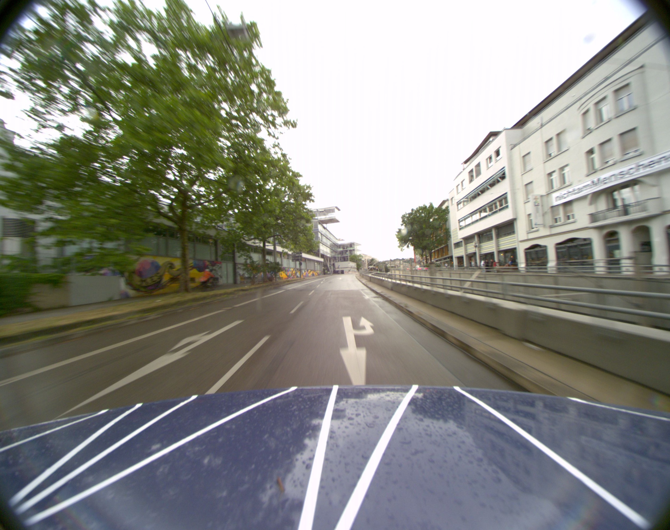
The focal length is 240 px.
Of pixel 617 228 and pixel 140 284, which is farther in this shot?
pixel 617 228

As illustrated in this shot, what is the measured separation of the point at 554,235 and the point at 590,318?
17.9 metres

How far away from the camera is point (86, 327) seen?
7.07m

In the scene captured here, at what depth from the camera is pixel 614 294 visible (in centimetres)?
962

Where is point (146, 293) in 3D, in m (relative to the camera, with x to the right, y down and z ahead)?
(-13.93, 1.89, 17.23)

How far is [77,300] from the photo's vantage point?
44.8 ft

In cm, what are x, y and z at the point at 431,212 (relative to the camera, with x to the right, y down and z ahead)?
(2439, -1417, 6050)

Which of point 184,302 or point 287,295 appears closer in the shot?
point 184,302

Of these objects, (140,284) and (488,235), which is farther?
(488,235)

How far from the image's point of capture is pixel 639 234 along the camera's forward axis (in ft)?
58.6

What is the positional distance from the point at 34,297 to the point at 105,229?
856cm

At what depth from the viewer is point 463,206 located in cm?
4153

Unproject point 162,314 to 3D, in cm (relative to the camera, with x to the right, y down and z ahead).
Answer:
(-697, 185, 944)

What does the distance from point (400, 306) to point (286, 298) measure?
7368mm

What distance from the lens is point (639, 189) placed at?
1718cm

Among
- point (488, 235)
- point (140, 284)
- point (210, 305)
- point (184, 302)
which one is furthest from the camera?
point (488, 235)

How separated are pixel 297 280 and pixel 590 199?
29.7 m

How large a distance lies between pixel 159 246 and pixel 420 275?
1213 inches

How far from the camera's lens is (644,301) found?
27.9 ft

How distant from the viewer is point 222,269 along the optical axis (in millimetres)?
25580

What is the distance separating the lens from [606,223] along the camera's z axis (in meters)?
18.7

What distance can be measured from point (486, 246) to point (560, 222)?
13.6 m

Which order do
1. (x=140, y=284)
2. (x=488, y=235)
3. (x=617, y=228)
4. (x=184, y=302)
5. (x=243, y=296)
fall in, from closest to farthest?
1. (x=184, y=302)
2. (x=243, y=296)
3. (x=140, y=284)
4. (x=617, y=228)
5. (x=488, y=235)
